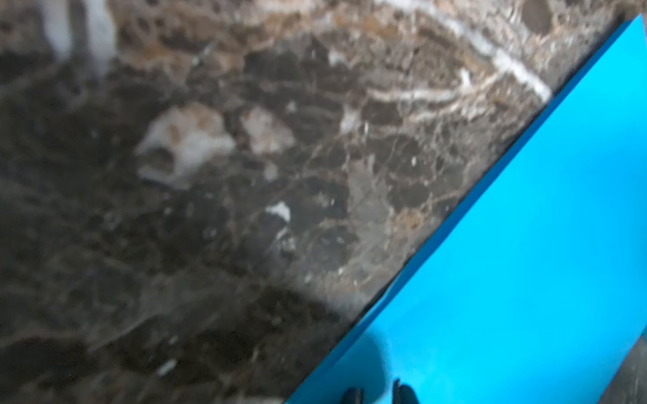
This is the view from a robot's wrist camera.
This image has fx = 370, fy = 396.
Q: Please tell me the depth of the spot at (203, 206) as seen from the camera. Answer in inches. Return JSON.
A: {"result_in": 3.0}
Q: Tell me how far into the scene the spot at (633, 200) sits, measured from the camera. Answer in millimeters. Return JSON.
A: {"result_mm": 145}
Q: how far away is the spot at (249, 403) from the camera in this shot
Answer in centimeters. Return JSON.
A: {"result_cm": 8.5}
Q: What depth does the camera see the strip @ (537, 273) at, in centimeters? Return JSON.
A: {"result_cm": 12.1}
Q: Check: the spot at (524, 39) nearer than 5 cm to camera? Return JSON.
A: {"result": false}
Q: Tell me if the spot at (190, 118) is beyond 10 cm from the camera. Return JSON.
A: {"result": false}
